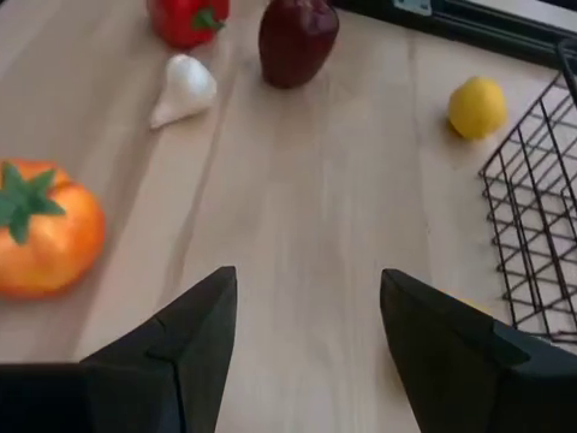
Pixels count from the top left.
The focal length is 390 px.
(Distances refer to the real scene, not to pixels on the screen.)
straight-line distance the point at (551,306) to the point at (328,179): 19 centimetres.
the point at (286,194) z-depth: 32 centimetres.
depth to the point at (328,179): 34 centimetres.
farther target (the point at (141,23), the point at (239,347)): The point at (141,23).
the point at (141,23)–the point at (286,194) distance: 24 centimetres.
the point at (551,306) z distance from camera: 30 centimetres.
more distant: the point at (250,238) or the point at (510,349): The point at (250,238).
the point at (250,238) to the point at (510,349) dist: 23 centimetres.
